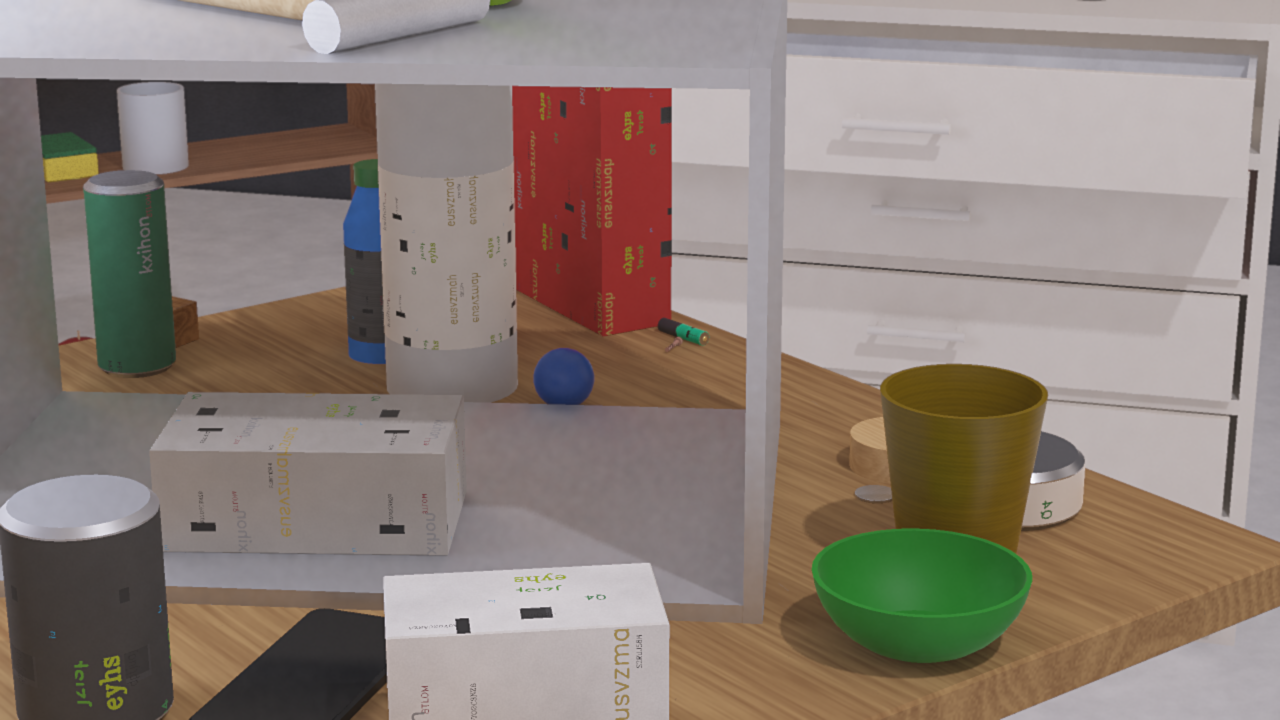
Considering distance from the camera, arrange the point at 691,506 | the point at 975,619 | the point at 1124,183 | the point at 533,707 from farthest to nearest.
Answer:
the point at 1124,183 > the point at 691,506 > the point at 975,619 > the point at 533,707

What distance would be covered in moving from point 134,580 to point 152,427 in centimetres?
40.4

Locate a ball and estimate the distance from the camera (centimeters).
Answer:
(563, 377), 152.6 centimeters

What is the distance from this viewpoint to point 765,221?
1166mm

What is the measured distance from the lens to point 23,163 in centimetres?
147.0

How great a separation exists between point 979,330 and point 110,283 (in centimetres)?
131.8

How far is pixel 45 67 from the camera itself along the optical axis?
1.173m

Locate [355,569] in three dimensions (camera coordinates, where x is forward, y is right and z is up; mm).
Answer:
(1279, -154, -113)

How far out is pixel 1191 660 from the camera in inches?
105.90

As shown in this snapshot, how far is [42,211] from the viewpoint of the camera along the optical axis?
1.507 m

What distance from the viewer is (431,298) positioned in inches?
60.19

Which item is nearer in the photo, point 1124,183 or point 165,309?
point 165,309

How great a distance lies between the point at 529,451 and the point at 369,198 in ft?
0.848

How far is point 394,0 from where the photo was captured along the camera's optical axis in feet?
3.932

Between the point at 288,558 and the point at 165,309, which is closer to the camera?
the point at 288,558

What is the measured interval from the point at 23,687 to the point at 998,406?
545 millimetres

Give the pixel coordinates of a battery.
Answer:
(683,331)

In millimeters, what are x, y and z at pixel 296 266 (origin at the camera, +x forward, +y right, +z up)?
(4198, -609, 166)

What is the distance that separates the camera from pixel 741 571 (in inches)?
50.20
